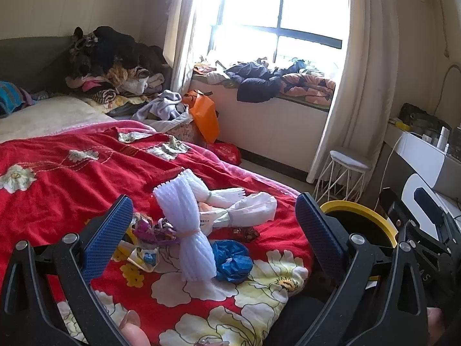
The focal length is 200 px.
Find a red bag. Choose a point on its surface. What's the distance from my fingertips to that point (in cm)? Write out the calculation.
Where the fingertips would meet: pixel (211, 195), depth ~ 13.1 cm
Red bag: pixel (228, 152), depth ~ 172.9 cm
Forward = object depth - fingertip depth = 172.9 - 13.1 = 159.8 cm
Right of the fingertips ~ 14.6 cm
Down from the fingertips ~ 4.7 cm
Total distance = sqrt(forward**2 + right**2 + down**2) = sqrt(159.8**2 + 14.6**2 + 4.7**2) = 160.5 cm
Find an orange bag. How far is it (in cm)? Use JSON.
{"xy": [201, 107], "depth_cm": 166.8}
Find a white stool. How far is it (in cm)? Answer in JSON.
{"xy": [347, 161], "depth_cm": 103.7}
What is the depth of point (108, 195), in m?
0.353
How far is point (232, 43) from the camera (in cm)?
241.8
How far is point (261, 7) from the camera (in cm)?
209.5
